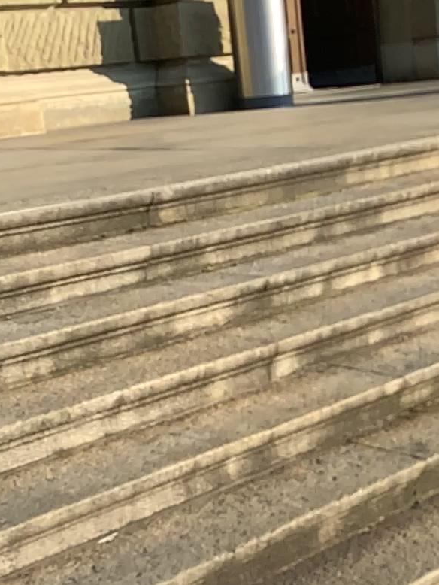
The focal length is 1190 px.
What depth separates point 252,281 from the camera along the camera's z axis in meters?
4.36

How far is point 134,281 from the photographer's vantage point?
4193mm

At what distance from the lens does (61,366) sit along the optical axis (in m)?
3.61

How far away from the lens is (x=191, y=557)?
2.98 m

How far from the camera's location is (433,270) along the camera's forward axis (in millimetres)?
4746

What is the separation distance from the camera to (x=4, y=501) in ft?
10.0

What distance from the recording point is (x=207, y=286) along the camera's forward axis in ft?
13.9
